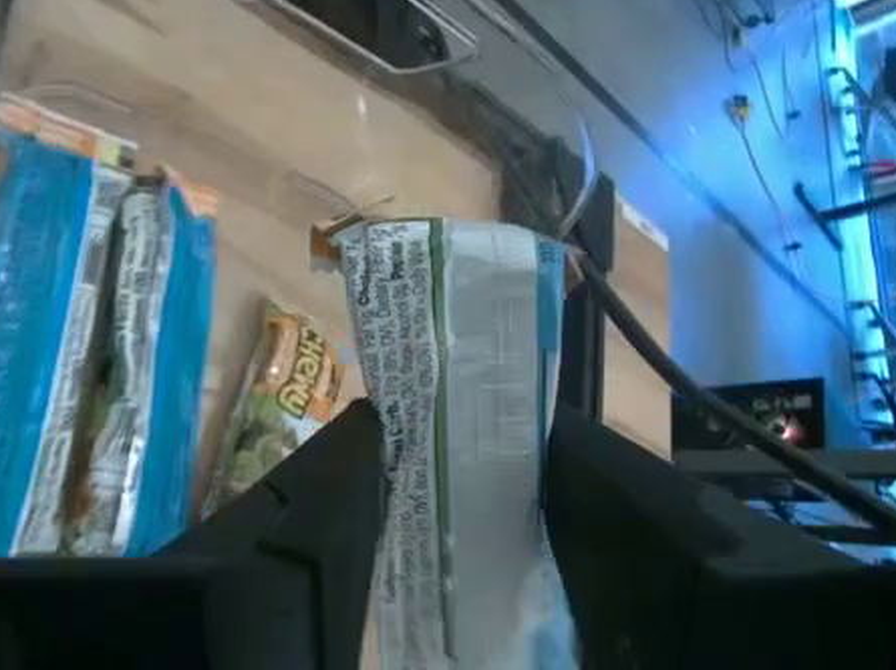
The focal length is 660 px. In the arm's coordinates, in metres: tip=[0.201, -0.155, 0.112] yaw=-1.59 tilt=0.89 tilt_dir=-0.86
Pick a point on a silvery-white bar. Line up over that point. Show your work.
Silvery-white bar: at (454, 381)
Where the gripper would land: (169, 426)
Error right in the image ≈ -0.012 m, after correcting for the viewing angle (in raw pixels, the point is right of the landing spot)
Error up in the image ≈ 0.006 m
Image right, in the arm's axes = (cos(yaw), sin(yaw)) = (cos(-1.59), sin(-1.59)) = (-0.019, -1.000)
Image up, in the arm's axes = (-sin(yaw), cos(yaw)) = (1.000, -0.019)
Move = error right × image right + error up × image up = -0.012 × (-0.019, -1.000) + 0.006 × (1.000, -0.019) = (0.006, 0.012) m
Target = tip + move = (0.201, -0.155) + (0.006, 0.012) = (0.207, -0.143) m
Length of the move = √(0.006² + 0.012²) = 0.013 m
Lined up already (within 0.02 m)? 0.013 < 0.02, so yes
